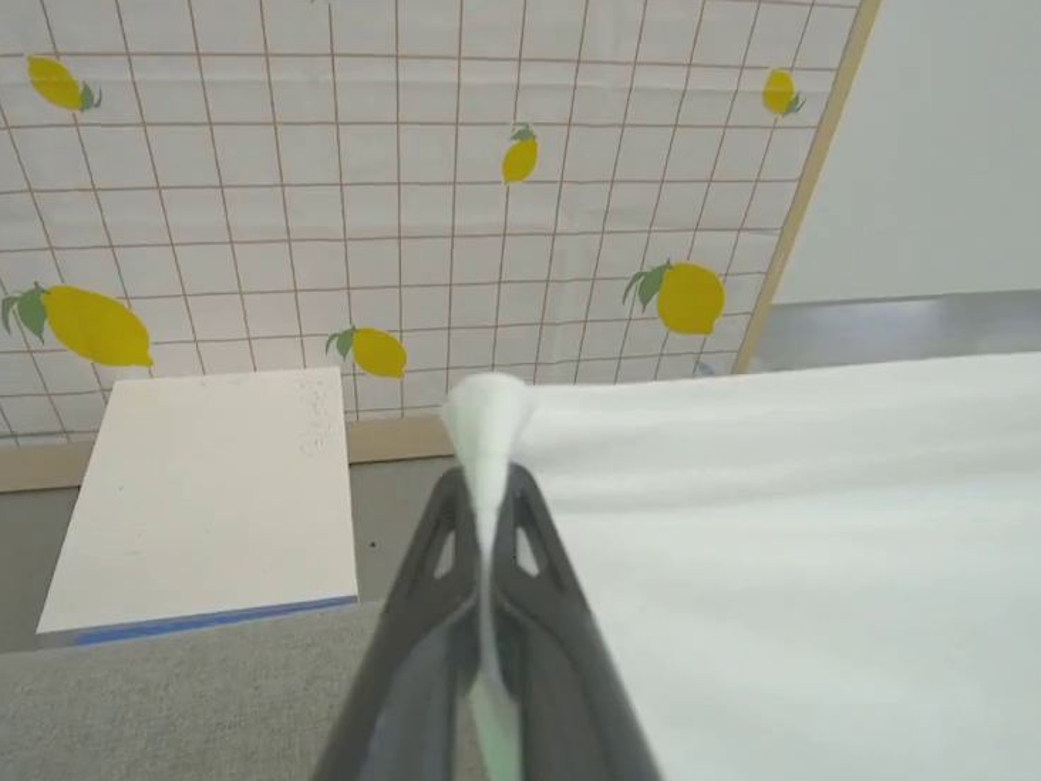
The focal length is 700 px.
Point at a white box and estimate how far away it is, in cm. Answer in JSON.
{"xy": [209, 500], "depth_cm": 59.4}
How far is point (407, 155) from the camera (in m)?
0.60
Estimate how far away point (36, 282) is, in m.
0.62
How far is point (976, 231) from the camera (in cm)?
96.5
